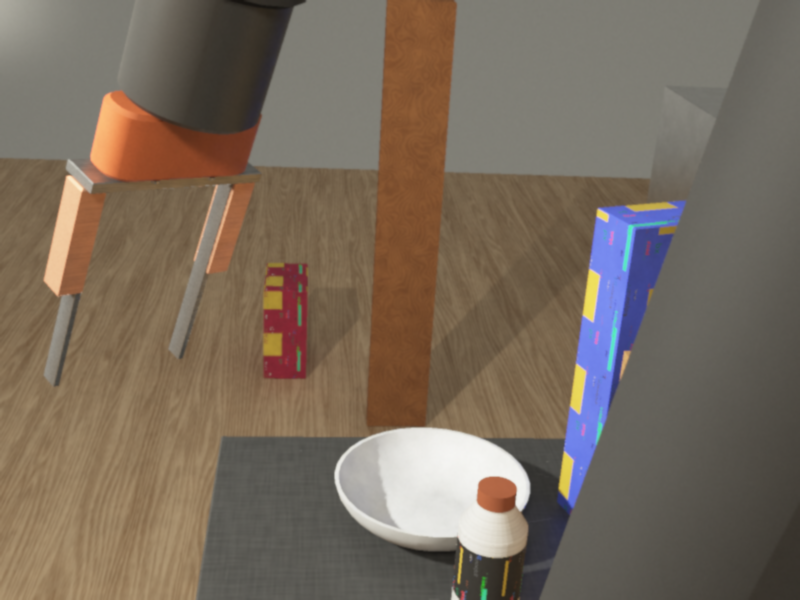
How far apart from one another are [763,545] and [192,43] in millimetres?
338

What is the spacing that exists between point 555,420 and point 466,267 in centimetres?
122.0

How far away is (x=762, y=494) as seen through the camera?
19.9 centimetres

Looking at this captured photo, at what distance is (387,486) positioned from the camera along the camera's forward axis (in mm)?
934

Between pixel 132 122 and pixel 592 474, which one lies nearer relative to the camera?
pixel 592 474

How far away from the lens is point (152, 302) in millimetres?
3577

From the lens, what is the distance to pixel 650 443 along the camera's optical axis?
8.53 inches

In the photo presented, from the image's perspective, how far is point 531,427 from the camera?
2.915 metres

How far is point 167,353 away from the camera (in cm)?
321.8

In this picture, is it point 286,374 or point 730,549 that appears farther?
point 286,374

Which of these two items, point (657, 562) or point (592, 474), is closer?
point (657, 562)

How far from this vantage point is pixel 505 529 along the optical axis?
2.465ft

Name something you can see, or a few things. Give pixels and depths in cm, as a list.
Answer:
- bottle (490, 544): 74.9 cm

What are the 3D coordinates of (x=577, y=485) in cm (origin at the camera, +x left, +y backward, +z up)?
(-15.8, -90.2, -16.6)

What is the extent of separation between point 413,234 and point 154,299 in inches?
52.38

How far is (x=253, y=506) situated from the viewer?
35.68 inches

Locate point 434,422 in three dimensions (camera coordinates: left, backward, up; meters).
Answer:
(-0.099, -2.911, -0.353)

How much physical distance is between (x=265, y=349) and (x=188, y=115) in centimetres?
262.0
